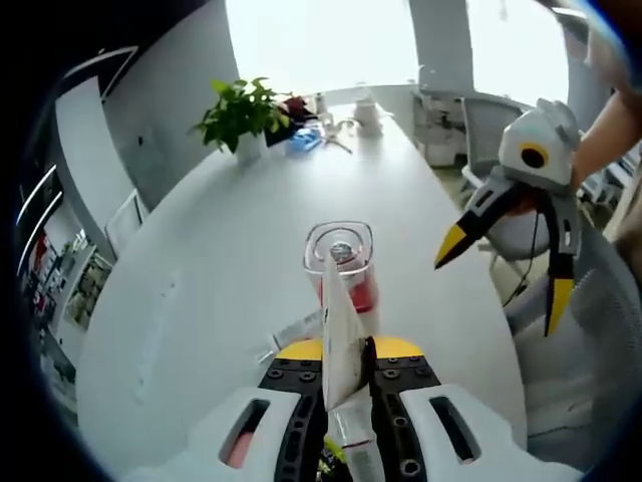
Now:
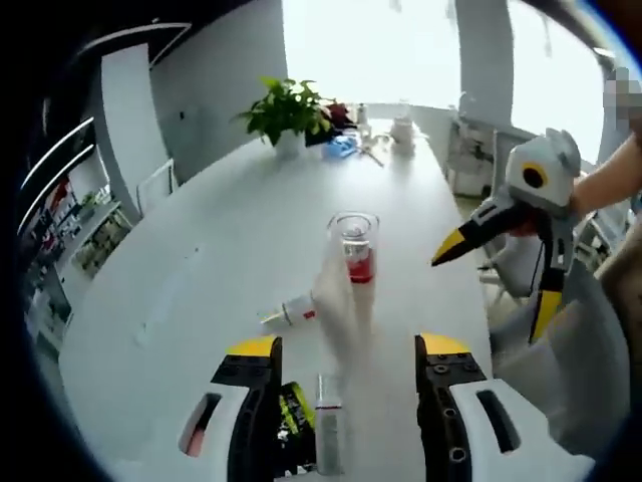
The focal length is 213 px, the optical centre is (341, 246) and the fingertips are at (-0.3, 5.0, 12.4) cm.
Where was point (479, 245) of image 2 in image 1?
[481, 236]
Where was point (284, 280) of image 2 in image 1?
[270, 304]
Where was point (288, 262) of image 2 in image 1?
[270, 281]
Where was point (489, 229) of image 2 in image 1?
[488, 217]
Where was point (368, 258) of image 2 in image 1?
[365, 281]
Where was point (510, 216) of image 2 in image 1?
[508, 199]
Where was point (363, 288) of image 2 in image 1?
[368, 316]
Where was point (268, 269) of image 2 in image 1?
[250, 294]
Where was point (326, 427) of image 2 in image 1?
[360, 464]
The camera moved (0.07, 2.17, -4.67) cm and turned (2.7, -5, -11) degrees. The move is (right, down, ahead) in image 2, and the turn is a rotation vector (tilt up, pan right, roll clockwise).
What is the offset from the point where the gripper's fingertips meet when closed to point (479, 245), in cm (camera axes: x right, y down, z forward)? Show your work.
Same point in image 1: (481, 236)
Lens distortion: large, but it has little effect on this depth
Without the rotation = (481, 236) rotated by (-2.7, 5, 11) degrees = (508, 276)
Shift in y = 276 - 245 = 31 px
Pixels from centre = 276 - 246 = 30 px
Depth = (focal length * move down - pixels from centre * move ahead) / shift = (213 * 2.17 - 30 * (-4.67)) / 31 = (462.21 - (-140.1)) / 31 = 602.31 / 31 = 19.4 cm
Right of the camera ~ 14.9 cm
Down from the camera ~ -0.1 cm
From the fingertips = (right, down, depth) - fingertips = (14.9, -0.1, 19.4) - (-0.3, 5.0, 12.4) = (15.2, -5.1, 7.0) cm
Is that point where the fingertips would close? no
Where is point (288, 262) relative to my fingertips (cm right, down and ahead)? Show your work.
Same point in image 1: (270, 281)
Lens distortion: small
Without the rotation = (270, 281) rotated by (-2.7, 5, 11) degrees = (283, 278)
Shift in y = 278 - 262 = 16 px
Pixels from centre = 278 - 246 = 32 px
Depth = (focal length * move down - pixels from centre * move ahead) / shift = (213 * 2.17 - 32 * (-4.67)) / 16 = (462.21 - (-149.44)) / 16 = 611.65 / 16 = 38.2 cm
Right of the camera ~ -9.8 cm
Down from the camera ~ 2.9 cm
From the fingertips = (right, down, depth) - fingertips = (-9.8, 2.9, 38.2) - (-0.3, 5.0, 12.4) = (-9.5, -2.1, 25.8) cm
Is that point where the fingertips would close? no
